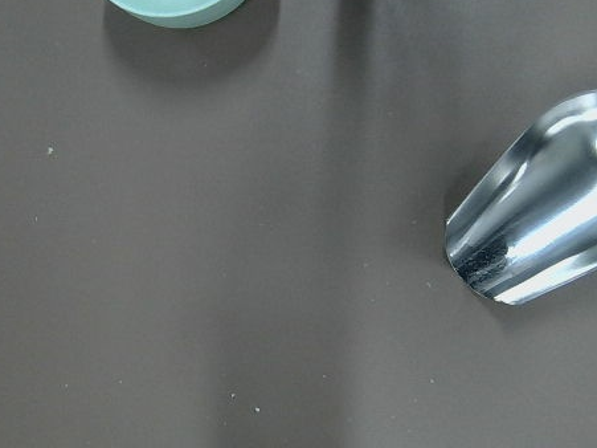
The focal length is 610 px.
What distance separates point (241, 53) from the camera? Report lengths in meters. It's 0.45 m away.
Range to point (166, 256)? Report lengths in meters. About 0.44 m.
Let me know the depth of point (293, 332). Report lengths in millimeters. Close to 415 mm.
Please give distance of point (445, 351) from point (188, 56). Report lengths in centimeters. Just about 28 cm.
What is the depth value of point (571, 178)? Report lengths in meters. Roughly 0.38 m from the viewpoint.
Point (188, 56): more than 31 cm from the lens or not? Yes
